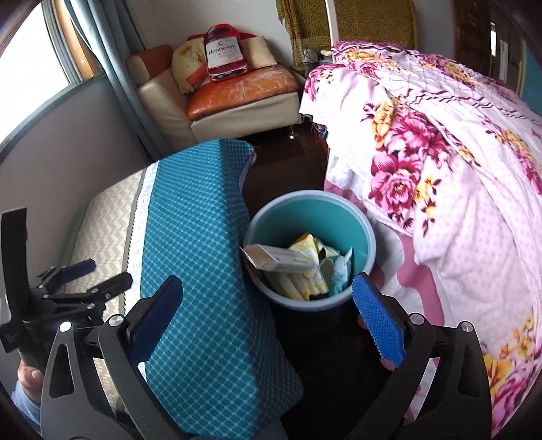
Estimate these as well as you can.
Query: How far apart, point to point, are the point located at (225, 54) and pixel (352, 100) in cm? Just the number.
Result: 107
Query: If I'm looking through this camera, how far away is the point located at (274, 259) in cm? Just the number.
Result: 31
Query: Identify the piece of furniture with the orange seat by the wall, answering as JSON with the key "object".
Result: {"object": "armchair"}
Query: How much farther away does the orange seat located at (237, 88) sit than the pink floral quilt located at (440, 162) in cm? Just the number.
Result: 77
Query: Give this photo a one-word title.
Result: Bedroom
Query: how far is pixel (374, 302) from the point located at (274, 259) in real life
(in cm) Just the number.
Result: 24
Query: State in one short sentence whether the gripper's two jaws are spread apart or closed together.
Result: The gripper's two jaws are spread apart.
